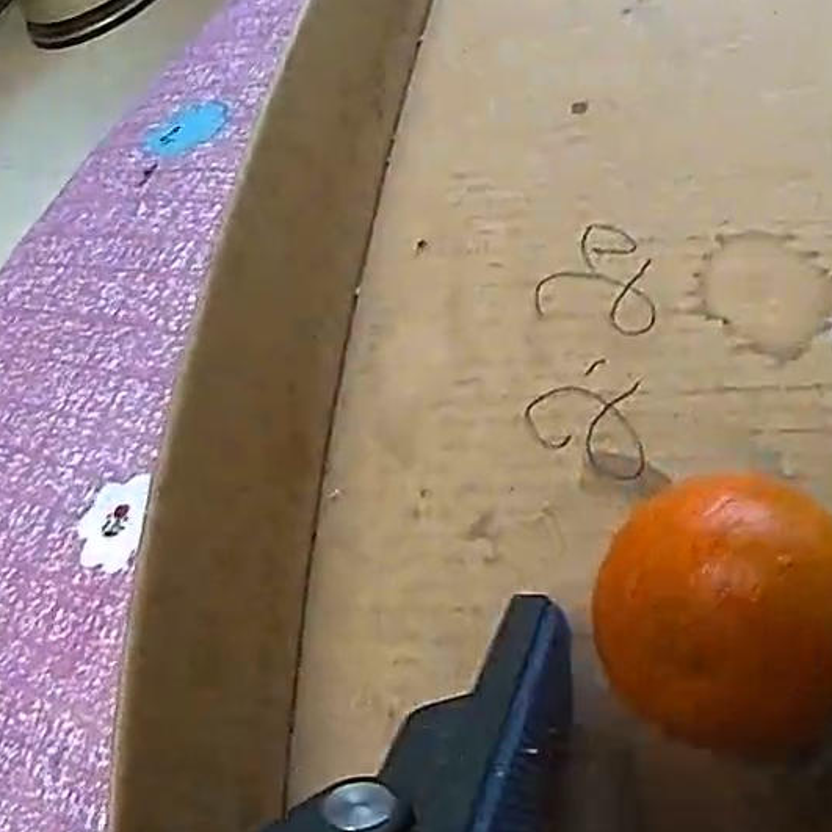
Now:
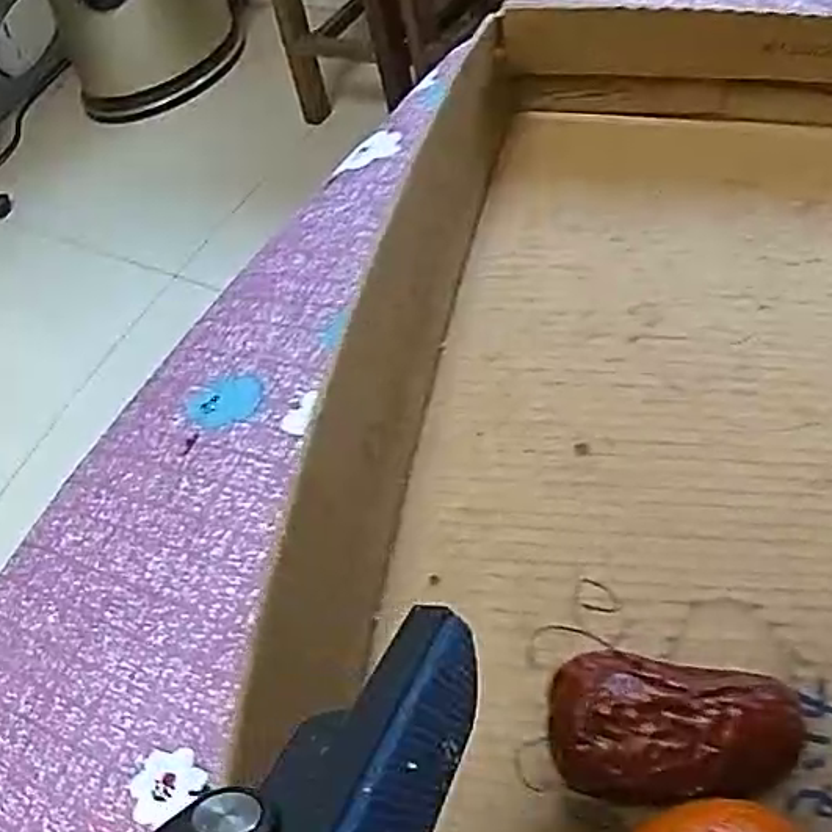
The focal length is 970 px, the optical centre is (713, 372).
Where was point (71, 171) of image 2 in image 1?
[21, 101]
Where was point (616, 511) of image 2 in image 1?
[621, 162]
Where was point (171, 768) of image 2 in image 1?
[124, 499]
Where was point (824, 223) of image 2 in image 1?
out of view
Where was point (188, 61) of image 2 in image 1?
out of view
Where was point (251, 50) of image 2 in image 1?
out of view
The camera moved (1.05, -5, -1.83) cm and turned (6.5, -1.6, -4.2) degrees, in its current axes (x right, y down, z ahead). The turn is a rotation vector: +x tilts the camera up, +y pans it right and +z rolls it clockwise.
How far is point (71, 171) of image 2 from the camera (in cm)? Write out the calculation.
Match in image 1: (21, 101)
Lens distortion: too large to triangulate
Depth ~ 155.0 cm
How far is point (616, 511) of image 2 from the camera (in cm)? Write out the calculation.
Match in image 1: (621, 162)
Lens distortion: small
Corrected for the turn = (621, 162) rotated by (-6.5, 1.6, 4.2) degrees = (661, 270)
Parallax in y = 270 - 511 = -241 px
Pixels from centre = 270 - 372 = -102 px
Depth = (focal length * move down - pixels from centre * move ahead) / parallax = (970 * (-5) - (-102) * (-1.83)) / (-241) = (-4850 - 186.66) / (-241) = -5036.66 / (-241) = 20.9 cm
